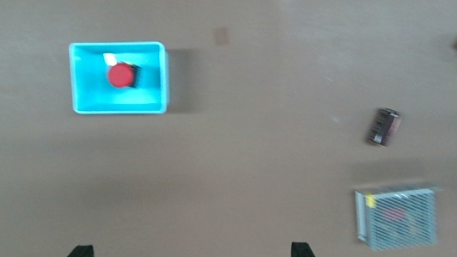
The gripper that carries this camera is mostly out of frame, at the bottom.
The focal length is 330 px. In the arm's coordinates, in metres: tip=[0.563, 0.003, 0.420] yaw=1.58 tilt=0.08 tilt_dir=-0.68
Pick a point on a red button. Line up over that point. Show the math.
Red button: pixel (120, 74)
Going straight down, the gripper lands at: (222, 125)
Offset right in the picture ≈ -0.149 m
Offset up in the picture ≈ 0.090 m
Picture right, in the arm's axes = (cos(yaw), sin(yaw)) = (cos(1.58), sin(1.58)) = (-0.009, 1.000)
Picture up, in the arm's axes = (-sin(yaw), cos(yaw)) = (-1.000, -0.009)
Move = offset right * picture right + offset up * picture up = -0.149 * (-0.009, 1.000) + 0.090 * (-1.000, -0.009) = (-0.089, -0.150) m
Goal = tip + move = (0.563, 0.003) + (-0.089, -0.150) = (0.474, -0.147) m
Length of the move = sqrt((-0.089)^2 + (-0.150)^2) = 0.174 m
Lined up before the move (within 0.02 m)? 0.174 >= 0.02, so no
